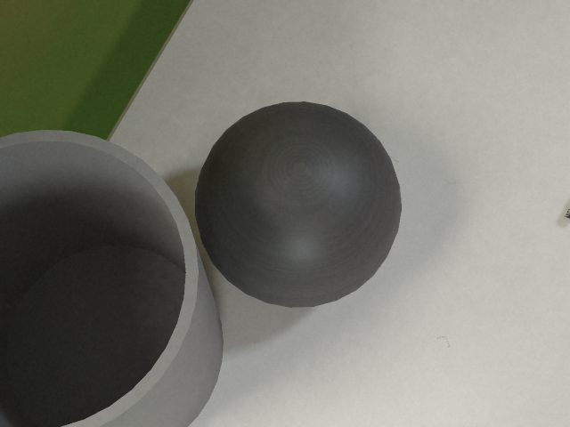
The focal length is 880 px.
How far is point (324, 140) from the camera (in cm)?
25.9
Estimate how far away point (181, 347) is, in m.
0.205
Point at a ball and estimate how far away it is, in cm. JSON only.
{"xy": [297, 204], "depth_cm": 25.2}
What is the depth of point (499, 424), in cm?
29.7
